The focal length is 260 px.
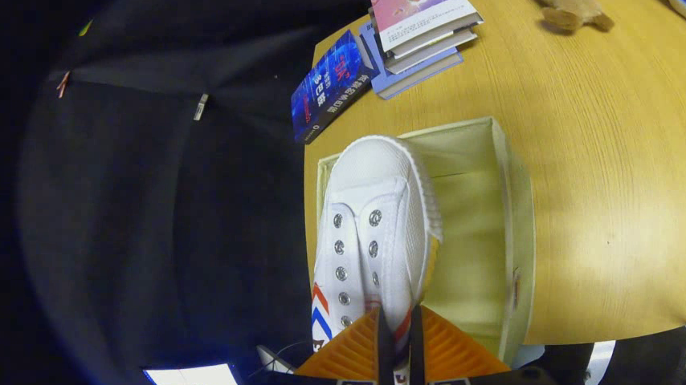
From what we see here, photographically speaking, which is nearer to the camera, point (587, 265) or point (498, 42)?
point (587, 265)

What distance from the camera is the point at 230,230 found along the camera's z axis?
0.865 meters

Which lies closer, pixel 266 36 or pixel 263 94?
pixel 266 36

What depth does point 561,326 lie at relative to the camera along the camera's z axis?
0.667 ft

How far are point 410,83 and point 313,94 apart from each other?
0.229 meters

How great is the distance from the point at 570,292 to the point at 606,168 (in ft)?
0.597

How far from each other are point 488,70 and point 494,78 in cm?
2.0

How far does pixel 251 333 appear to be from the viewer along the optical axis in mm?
802

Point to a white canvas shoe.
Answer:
(376, 228)

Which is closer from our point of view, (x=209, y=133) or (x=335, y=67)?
(x=335, y=67)

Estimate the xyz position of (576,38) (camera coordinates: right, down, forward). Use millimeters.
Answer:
(307, -275, 197)

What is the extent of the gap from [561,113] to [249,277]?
989 millimetres

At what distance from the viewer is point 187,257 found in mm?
762

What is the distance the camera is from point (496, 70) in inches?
11.80

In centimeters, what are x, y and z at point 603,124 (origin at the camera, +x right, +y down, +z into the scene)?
(30.1, -10.5, 18.8)

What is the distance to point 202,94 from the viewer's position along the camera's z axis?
872mm

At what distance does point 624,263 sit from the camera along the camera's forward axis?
0.157 meters

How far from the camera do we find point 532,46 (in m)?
0.253
